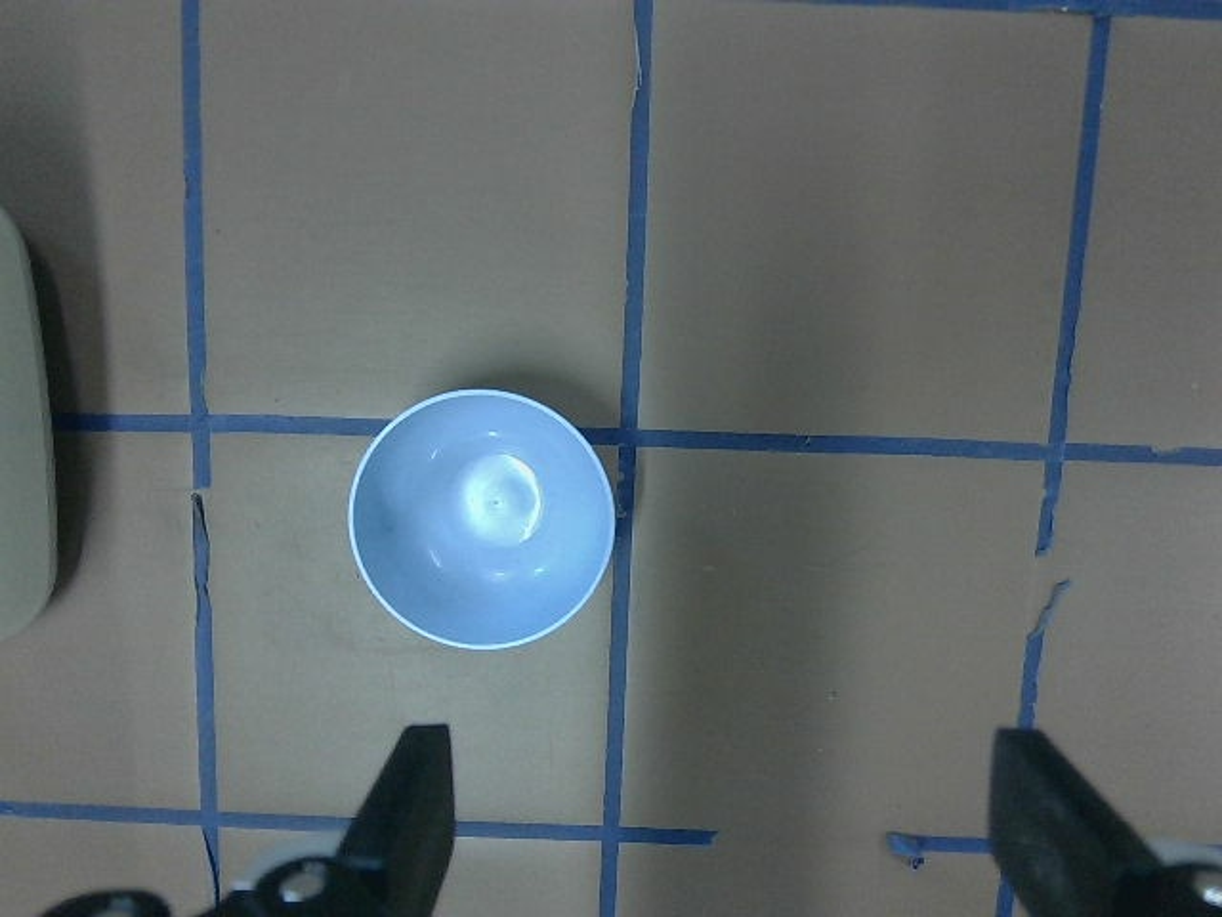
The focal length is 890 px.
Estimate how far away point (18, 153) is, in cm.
47.9
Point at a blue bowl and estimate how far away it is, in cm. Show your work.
Pixel: (482, 511)
Endpoints: (350, 519), (613, 519)
Size in the image = 613 − 350 = 263 px
True size ≈ 13.5 cm
Distance from the camera = focal length × true size / size in the image = 890 × 13.5 / 263 = 45.7 cm
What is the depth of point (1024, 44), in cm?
46.9
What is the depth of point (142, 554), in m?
0.510
